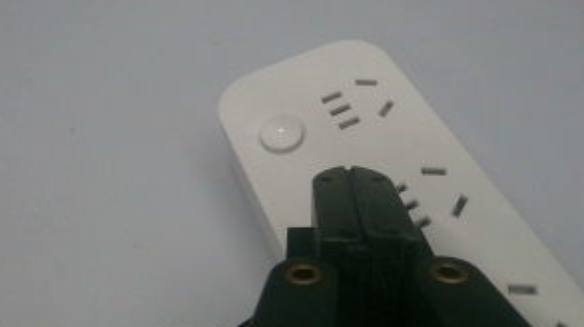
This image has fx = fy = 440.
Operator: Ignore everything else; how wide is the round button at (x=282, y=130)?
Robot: I'd say 15 millimetres.
